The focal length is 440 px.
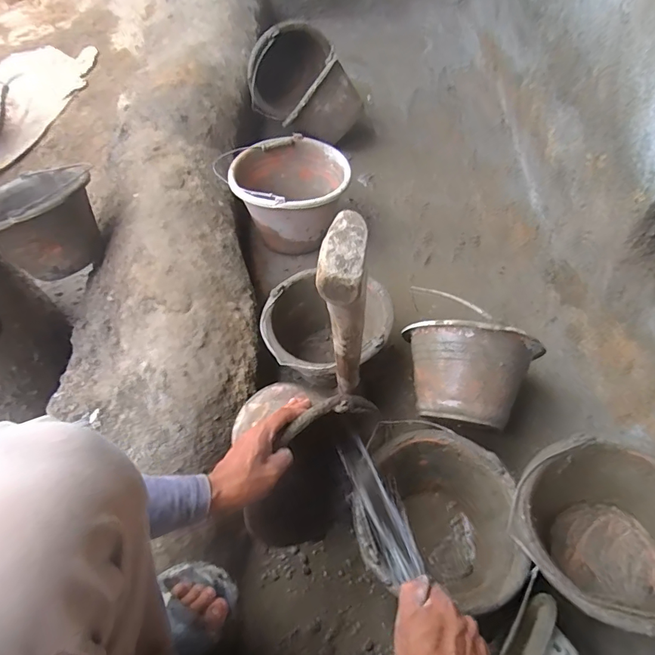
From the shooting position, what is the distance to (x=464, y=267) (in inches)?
43.08

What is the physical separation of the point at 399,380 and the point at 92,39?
200.3 centimetres

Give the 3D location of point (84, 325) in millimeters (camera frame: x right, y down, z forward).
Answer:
(-530, -5, 955)

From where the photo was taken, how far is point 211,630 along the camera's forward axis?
22.19 inches

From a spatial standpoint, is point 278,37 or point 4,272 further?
point 278,37

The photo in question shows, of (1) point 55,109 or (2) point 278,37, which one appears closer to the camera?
(2) point 278,37

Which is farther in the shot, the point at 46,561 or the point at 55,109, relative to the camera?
the point at 55,109

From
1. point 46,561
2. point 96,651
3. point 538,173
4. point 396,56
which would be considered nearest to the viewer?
point 46,561

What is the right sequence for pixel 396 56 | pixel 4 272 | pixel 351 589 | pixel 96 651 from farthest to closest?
pixel 396 56
pixel 4 272
pixel 351 589
pixel 96 651

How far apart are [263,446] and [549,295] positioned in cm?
78.1

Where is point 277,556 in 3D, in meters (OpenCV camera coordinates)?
(-0.086, 0.398, 0.761)

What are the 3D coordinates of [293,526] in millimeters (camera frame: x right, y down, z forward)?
(-57, 339, 746)

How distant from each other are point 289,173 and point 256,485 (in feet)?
2.81

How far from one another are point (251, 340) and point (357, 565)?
44.1 cm

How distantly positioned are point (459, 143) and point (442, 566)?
1151 mm

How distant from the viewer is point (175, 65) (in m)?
1.19

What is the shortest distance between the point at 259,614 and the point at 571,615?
491 mm

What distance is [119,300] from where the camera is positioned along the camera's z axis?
88.1 cm

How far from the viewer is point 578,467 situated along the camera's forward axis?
67.2 centimetres

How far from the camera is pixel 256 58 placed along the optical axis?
46.28 inches

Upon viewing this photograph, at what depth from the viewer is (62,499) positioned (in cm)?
22.1

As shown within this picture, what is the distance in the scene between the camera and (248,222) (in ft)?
3.76

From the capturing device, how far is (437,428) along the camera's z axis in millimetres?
725
